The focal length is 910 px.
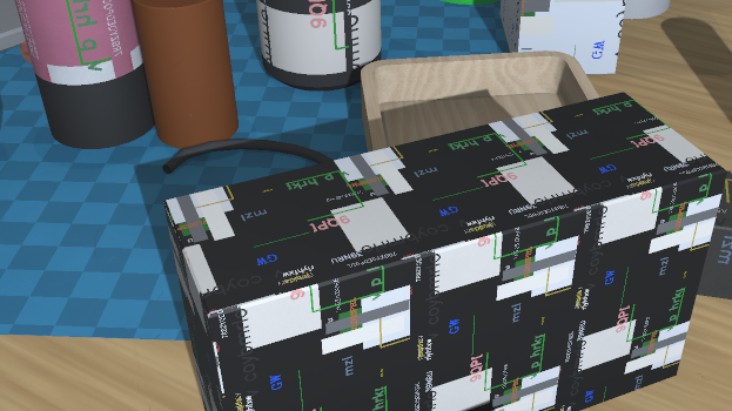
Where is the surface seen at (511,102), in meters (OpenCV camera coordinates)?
(0.086, -0.061, 0.534)

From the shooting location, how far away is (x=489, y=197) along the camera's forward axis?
0.954 feet

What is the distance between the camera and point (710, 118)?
521 millimetres

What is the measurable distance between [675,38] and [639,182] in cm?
34.9

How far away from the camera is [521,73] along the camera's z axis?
53.4cm

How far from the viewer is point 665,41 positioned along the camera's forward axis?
0.602 metres

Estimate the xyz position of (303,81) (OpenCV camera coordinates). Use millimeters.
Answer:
(-37, -74, 548)

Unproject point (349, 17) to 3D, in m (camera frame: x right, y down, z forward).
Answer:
(-0.009, -0.109, 0.527)

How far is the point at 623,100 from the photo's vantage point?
0.340 metres

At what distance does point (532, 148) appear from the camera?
31.4 centimetres

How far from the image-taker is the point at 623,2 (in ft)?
1.763

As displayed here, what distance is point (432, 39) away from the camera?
0.612 metres

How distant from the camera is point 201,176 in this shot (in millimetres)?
484
